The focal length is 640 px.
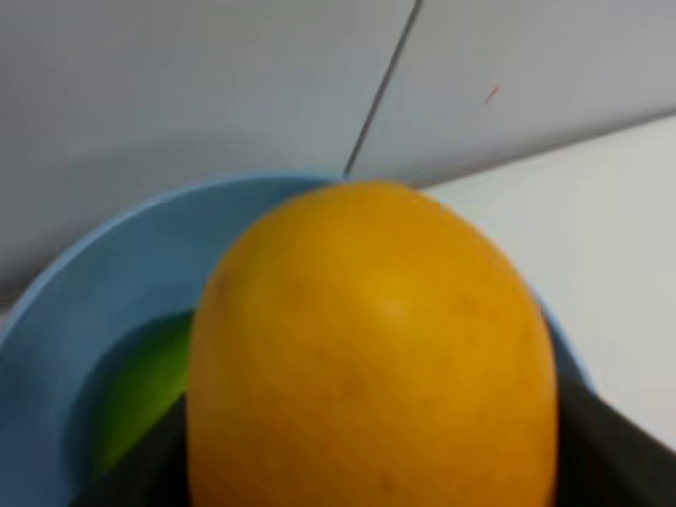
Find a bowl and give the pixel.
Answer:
(63, 317)

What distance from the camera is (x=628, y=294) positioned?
0.414m

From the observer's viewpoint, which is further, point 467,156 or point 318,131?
point 467,156

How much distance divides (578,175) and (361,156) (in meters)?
0.174

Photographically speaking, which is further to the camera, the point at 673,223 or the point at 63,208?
the point at 673,223

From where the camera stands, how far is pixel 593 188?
45.9 cm

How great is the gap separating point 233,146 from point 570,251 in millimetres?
232

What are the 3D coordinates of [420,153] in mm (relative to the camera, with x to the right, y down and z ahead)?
(55, -62, 417)

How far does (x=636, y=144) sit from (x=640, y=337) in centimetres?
17.5

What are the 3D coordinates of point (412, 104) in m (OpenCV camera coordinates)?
(0.042, -0.082, 0.360)

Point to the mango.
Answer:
[370,349]

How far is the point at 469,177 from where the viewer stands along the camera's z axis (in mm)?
436

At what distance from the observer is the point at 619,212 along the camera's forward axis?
0.452 metres

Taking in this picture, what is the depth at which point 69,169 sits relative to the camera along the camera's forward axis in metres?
0.290

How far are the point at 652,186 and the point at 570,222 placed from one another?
89 millimetres

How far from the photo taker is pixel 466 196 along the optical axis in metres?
0.423

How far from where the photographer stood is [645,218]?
456mm

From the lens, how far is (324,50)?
28.5cm

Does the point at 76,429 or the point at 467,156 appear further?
the point at 467,156
